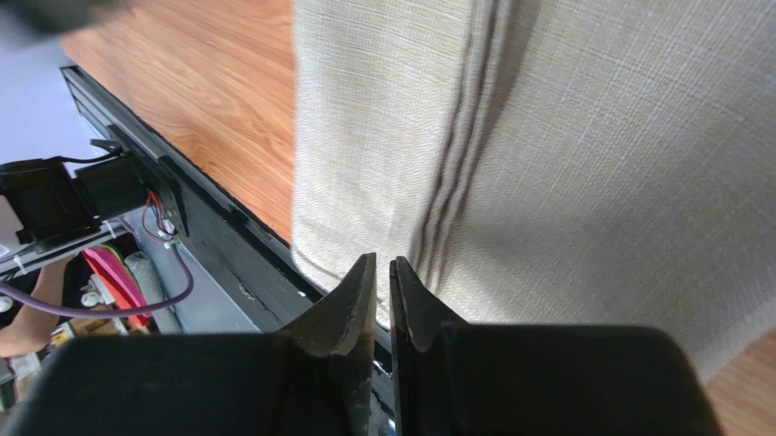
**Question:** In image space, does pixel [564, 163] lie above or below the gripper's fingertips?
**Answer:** above

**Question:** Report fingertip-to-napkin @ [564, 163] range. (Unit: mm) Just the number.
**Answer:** 73

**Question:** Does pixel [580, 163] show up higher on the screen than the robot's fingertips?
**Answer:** yes

